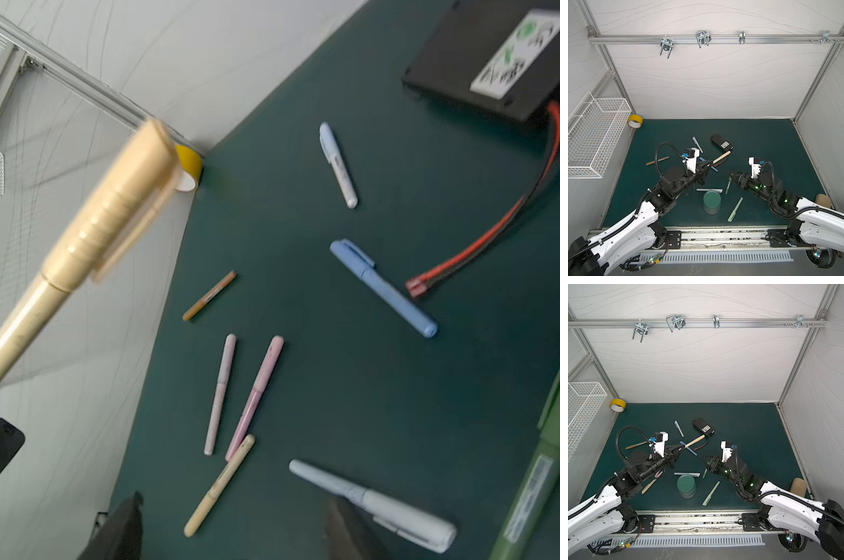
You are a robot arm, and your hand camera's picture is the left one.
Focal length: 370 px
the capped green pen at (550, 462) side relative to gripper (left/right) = right
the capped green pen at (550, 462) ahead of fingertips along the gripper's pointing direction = 6.5 centimetres
